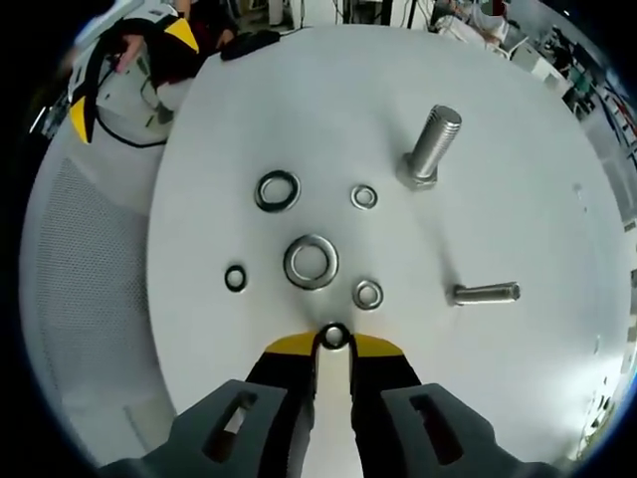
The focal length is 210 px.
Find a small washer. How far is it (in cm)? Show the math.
Pixel: (359, 189)
Endpoints: (350, 197), (377, 197)
Span in pixels = 377 - 350 = 27 px
True span ≈ 1.9 cm
Depth = focal length · true span / span in pixels = 210 · 1.9 / 27 = 14.8 cm
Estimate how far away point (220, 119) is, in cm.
18.0
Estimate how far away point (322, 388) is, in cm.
11.3
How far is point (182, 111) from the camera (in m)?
0.20
